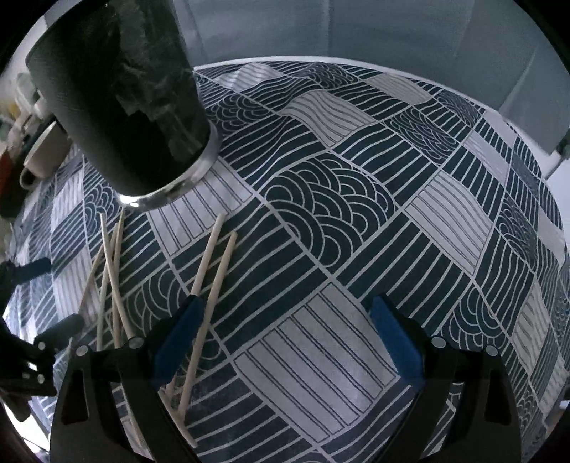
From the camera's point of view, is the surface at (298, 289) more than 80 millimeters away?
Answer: yes
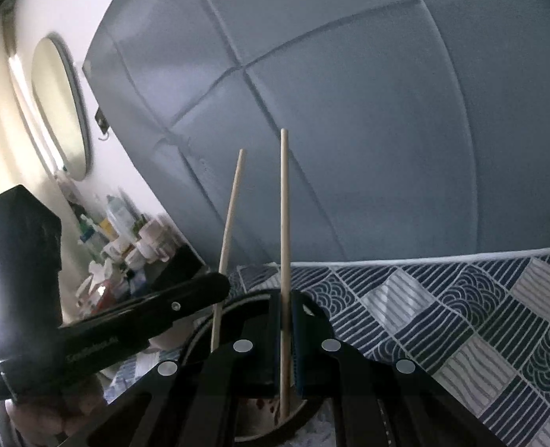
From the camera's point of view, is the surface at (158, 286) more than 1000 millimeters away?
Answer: no
